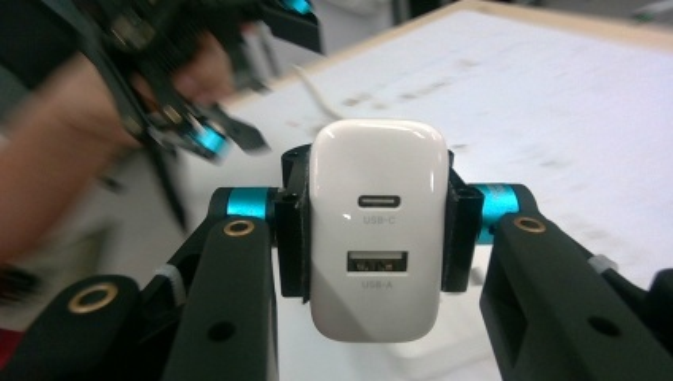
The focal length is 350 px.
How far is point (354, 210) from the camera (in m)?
0.09
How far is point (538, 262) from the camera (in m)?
0.07
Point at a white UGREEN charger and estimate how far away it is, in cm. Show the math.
Position in the image: (380, 157)
Endpoints: (379, 119), (379, 342)
Size in pixels = 342 - 119 = 223 px
Actual size ~ 6.0 cm
Distance from the camera = focal length * actual size / size in pixels = 350 * 6.0 / 223 = 9.4 cm
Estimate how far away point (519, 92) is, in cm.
35.9
